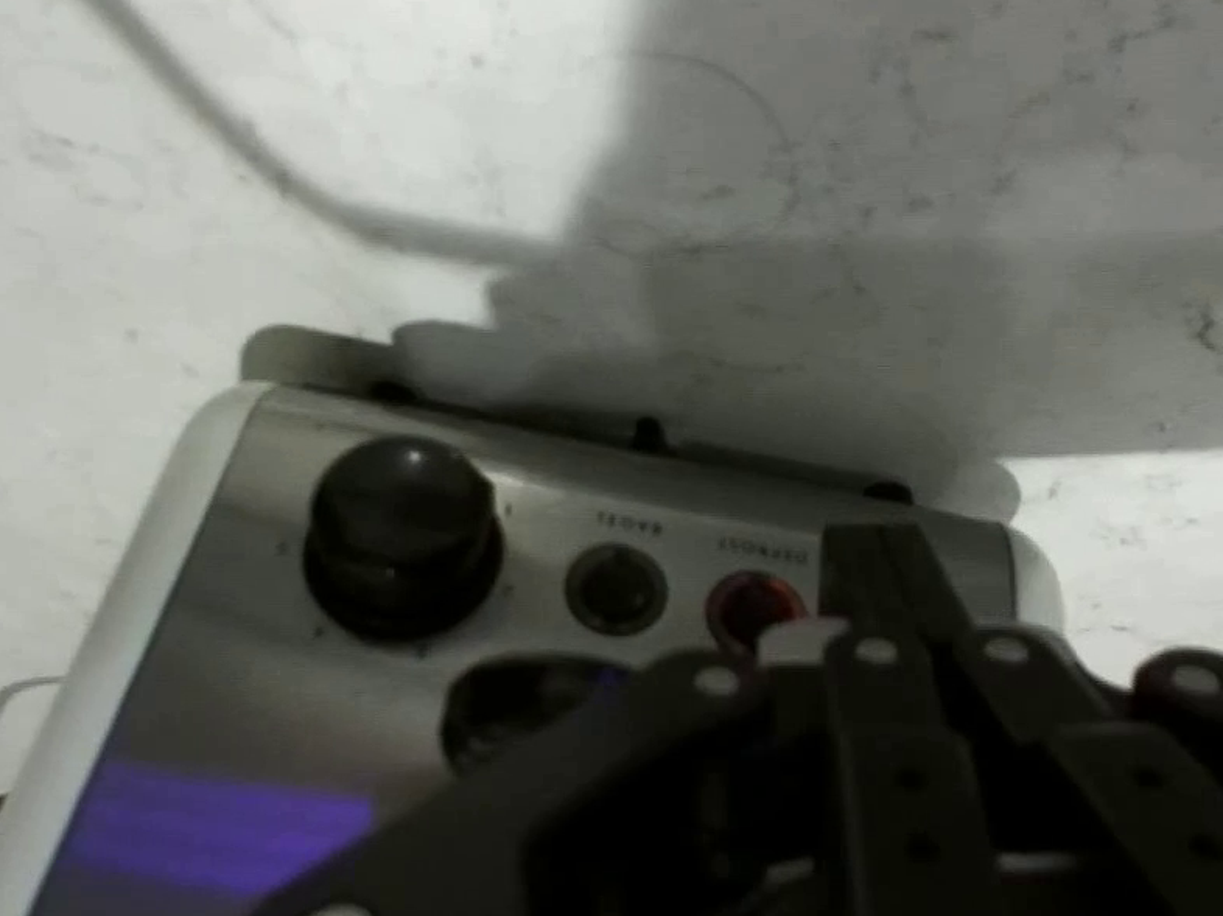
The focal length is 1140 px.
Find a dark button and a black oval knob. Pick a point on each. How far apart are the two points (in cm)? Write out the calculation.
Dark button: pixel (615, 585), depth ≈ 18.7 cm
Black oval knob: pixel (400, 557), depth ≈ 17.0 cm
Offset across the image ≈ 3.2 cm
Depth offset = 18.7 - 17.0 = 1.7 cm
Straight-line distance = sqrt(offset across the image^2 + depth offset^2) = sqrt(3.2^2 + 1.7^2) = 3.6 cm
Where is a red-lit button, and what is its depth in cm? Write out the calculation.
Location: (753, 601)
Edge pixels: (714, 636), (784, 580)
Size in the image = sqrt((784 - 714)^2 + (636 - 580)^2) = 90 px
True size ≈ 1.5 cm
Depth = focal length * true size / size in the image = 1140 * 1.5 / 90 = 19.0 cm
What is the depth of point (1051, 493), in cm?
23.0
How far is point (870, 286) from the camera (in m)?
0.19
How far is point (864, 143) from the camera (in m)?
0.17
